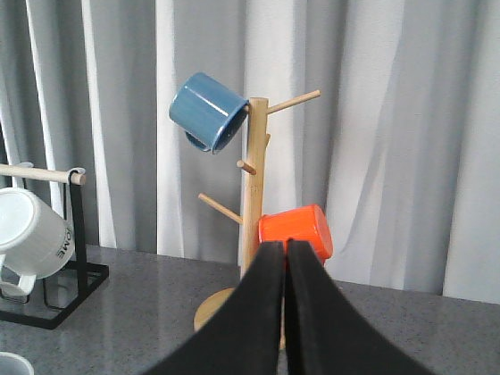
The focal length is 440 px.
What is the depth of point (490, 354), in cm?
54.1
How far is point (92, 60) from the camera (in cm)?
65.0
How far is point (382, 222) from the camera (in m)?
0.634
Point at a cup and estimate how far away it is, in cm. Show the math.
Pixel: (207, 109)
Endpoints: (177, 93), (235, 132)
Span in the image = sqrt((235 - 177)^2 + (132 - 93)^2) = 70 px
Real span: about 7.8 cm
Distance = focal length * real span / span in the image = 440 * 7.8 / 70 = 49.0 cm
